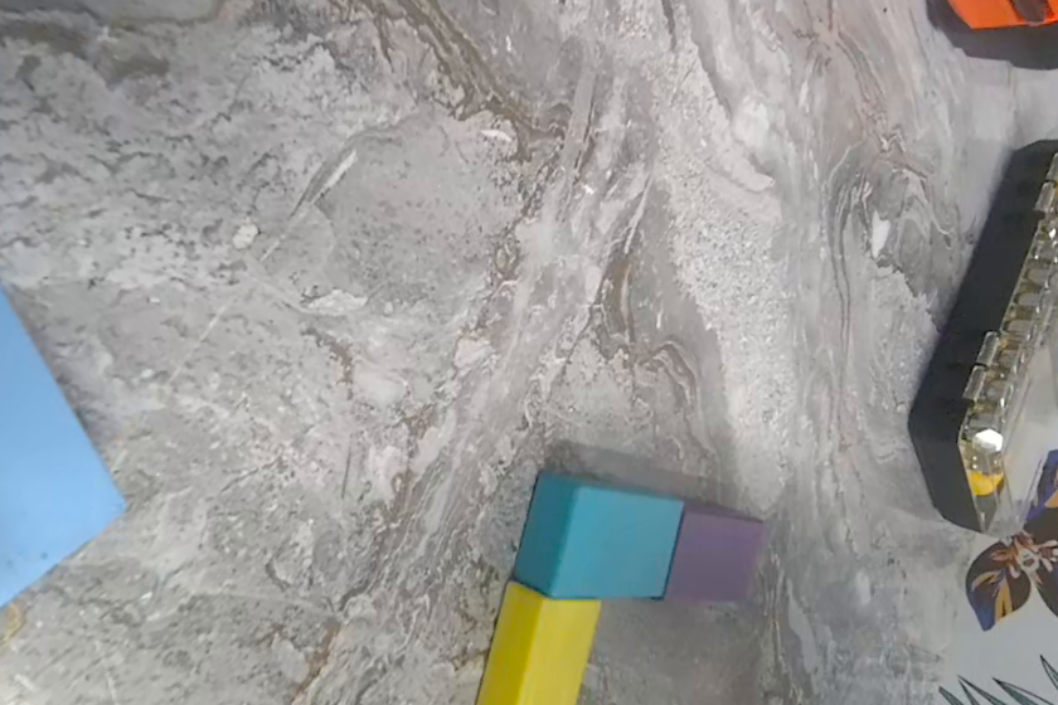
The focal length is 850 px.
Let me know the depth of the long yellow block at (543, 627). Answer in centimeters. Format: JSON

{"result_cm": 22.7}

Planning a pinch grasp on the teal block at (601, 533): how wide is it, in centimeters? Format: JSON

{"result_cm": 3.1}

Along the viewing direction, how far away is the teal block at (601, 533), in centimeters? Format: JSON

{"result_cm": 23.7}

